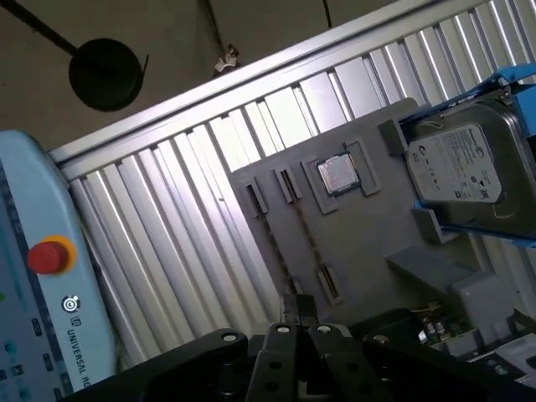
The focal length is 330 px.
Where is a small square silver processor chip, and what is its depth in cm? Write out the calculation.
Location: (337, 171)
Edge pixels: (332, 158), (344, 190)
Size in the image = √((344 − 332)² + (190 − 158)²) = 34 px
Real size ≈ 3.4 cm
Depth = focal length × real size ÷ size in the image = 330 × 3.4 ÷ 34 = 33.0 cm
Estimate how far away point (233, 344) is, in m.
0.11
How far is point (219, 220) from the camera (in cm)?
34.5
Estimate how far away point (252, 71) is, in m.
0.34
